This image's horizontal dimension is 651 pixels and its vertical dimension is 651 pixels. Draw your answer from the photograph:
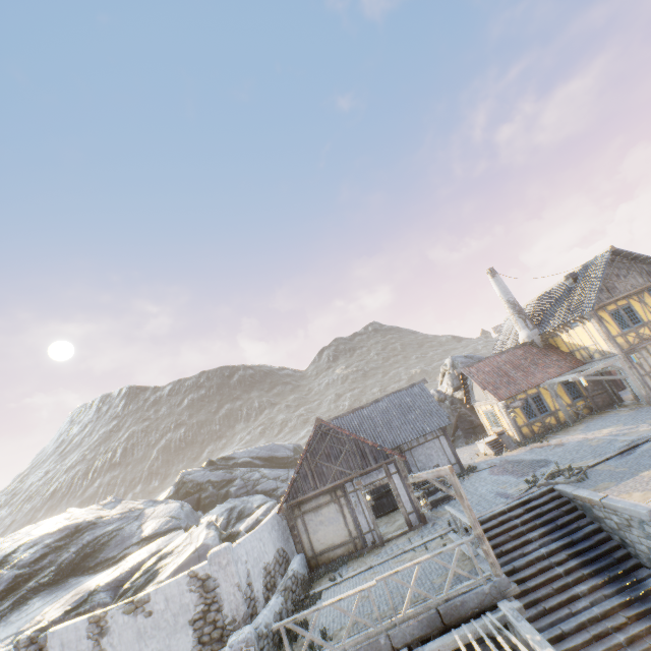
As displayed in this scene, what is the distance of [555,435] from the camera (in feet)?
64.3

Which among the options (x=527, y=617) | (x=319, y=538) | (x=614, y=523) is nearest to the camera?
(x=527, y=617)

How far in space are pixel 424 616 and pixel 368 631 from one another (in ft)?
5.01

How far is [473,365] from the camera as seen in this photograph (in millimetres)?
24203

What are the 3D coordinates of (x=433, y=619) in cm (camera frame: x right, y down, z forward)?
(285, 775, 856)

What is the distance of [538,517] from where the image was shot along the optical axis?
40.3ft

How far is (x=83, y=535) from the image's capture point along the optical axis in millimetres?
20375

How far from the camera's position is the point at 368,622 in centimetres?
867

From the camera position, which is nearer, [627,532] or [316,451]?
[627,532]

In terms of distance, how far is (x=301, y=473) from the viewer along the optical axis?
1516cm

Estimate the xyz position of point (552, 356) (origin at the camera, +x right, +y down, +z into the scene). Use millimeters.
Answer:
(16053, 2191, 22984)

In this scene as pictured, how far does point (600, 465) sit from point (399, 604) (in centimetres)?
1004

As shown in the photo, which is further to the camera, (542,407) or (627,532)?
(542,407)

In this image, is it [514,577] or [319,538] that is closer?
[514,577]

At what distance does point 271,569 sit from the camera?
1236cm

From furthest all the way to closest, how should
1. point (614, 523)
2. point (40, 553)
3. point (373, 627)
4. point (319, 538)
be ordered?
point (40, 553) → point (319, 538) → point (614, 523) → point (373, 627)

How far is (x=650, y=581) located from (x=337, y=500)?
10.6m

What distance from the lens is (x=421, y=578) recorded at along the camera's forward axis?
10.5m

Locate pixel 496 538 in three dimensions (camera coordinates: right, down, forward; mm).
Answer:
(6352, 7897, 12062)

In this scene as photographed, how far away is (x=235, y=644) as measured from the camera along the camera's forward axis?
8.77 metres

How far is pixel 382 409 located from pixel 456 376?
12.4 m

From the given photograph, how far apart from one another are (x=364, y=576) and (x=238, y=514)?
14356 millimetres

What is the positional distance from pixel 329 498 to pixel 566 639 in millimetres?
8876
